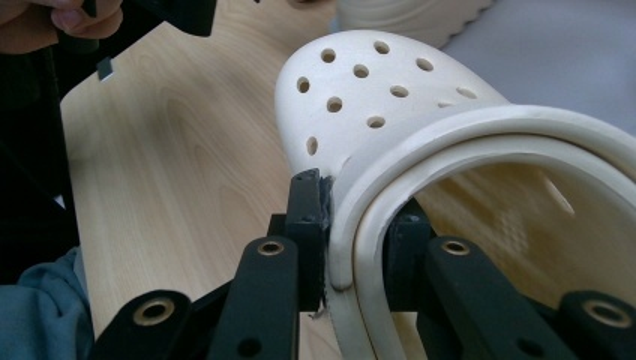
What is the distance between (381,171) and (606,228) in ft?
0.229

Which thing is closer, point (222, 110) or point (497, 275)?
point (497, 275)

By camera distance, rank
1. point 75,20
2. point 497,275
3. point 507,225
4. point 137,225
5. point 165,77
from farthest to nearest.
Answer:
point 165,77
point 137,225
point 75,20
point 507,225
point 497,275

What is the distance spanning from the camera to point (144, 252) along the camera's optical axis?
0.802ft

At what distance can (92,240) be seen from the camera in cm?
27.1

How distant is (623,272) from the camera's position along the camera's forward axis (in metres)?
0.097

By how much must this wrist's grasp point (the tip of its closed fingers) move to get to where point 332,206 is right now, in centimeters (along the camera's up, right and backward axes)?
(0.0, -0.5, 2.8)

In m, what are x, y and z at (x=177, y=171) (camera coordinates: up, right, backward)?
(0.007, -0.119, -0.277)

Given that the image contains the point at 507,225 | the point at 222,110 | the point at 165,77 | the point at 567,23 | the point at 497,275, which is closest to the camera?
the point at 497,275

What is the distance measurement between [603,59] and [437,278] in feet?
0.681

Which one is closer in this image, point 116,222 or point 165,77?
point 116,222

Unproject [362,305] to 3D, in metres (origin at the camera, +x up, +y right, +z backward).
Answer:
(-0.031, 0.011, -0.080)

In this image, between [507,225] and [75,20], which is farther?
[75,20]

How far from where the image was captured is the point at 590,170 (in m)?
0.081

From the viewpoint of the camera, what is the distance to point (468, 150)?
0.079m

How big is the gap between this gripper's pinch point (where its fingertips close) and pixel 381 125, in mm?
28

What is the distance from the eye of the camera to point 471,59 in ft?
0.730

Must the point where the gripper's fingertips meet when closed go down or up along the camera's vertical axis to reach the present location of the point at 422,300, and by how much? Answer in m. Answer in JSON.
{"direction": "down", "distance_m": 0.022}

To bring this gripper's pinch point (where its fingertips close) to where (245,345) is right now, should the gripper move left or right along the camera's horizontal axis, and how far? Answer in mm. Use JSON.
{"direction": "left", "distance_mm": 19}

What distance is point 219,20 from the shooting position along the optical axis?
389 mm

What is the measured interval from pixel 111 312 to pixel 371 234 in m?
0.230

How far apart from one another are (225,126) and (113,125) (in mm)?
155

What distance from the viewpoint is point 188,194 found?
10.24 inches

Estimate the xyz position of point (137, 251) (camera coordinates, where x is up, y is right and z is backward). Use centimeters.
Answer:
(-5.5, -13.7, -24.8)

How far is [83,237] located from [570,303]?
0.331 metres

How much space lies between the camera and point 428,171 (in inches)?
3.09
